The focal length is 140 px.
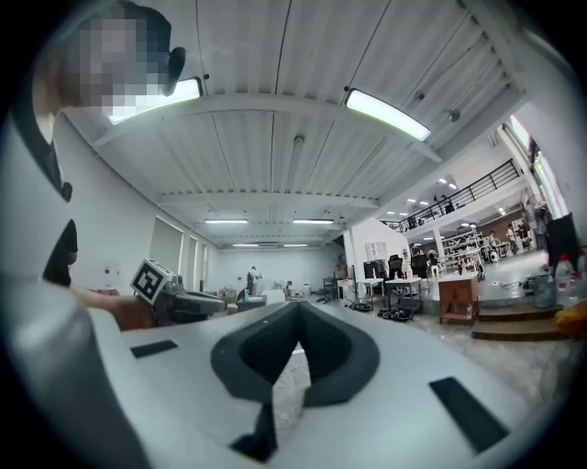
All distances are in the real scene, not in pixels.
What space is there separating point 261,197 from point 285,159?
1.062m

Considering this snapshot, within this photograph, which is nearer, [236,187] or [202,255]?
[236,187]

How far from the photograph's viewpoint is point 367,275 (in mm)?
4137

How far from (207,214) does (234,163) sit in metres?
2.291

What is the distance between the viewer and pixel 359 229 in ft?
16.499

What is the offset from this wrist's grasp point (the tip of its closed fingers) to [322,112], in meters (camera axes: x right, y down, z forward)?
(0.243, -1.300, 1.045)

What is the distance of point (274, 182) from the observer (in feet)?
8.261

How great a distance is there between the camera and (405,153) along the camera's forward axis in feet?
5.861

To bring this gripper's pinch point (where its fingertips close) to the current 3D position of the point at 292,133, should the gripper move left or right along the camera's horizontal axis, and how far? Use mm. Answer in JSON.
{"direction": "left", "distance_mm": 89}

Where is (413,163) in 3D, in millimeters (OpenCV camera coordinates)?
(2131, -1292, 1989)

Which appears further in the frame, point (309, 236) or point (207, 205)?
point (309, 236)

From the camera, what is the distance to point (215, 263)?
4.768m

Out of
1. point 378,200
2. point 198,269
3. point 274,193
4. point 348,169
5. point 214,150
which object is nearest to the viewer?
point 214,150

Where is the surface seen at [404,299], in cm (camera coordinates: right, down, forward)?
(240.7, 155.5, 250.9)

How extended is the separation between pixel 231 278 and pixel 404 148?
6.056 meters

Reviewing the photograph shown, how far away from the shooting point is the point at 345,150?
184.9cm

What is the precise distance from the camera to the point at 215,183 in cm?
232.9

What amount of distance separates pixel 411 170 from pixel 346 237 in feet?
10.857

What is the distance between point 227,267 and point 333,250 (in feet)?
13.807

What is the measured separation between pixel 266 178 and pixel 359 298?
13.236ft

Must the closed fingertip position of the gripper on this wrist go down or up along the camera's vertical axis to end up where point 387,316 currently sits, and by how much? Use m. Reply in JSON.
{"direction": "down", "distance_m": 1.712}

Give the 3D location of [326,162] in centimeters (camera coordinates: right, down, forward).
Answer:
(44.7, -114.0, 209.0)

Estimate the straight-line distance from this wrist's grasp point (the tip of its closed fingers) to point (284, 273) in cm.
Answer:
521.4

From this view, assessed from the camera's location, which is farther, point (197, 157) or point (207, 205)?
point (207, 205)

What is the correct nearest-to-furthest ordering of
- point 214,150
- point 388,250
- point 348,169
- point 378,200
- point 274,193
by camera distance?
1. point 214,150
2. point 348,169
3. point 274,193
4. point 378,200
5. point 388,250

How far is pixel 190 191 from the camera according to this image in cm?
242.2

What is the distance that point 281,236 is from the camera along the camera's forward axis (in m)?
5.371
